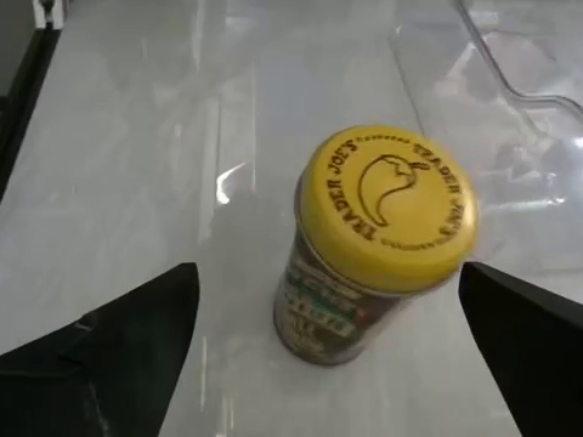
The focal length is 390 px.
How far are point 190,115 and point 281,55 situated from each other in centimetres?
9.2

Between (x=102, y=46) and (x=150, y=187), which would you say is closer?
(x=150, y=187)

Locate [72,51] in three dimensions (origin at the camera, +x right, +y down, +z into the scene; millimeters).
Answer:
(-154, -117, 279)

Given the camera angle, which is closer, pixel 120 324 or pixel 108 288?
pixel 120 324

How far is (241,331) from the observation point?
19.0cm

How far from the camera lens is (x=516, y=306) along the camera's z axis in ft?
0.270

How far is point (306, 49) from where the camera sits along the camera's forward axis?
306 millimetres

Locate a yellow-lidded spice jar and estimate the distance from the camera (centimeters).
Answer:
(383, 237), 9.4 centimeters

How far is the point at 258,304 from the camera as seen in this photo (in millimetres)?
198

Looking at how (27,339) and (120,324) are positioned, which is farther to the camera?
(27,339)

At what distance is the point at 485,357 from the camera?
3.75 inches

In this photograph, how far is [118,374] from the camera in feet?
0.223

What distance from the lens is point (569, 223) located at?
0.242 metres

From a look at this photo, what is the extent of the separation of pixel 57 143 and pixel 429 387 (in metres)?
0.244

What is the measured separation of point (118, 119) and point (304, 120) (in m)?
0.119

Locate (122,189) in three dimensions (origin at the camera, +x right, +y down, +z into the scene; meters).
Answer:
(-0.095, -0.016, 0.224)

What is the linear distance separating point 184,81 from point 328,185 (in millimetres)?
212

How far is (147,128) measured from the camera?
0.250 metres
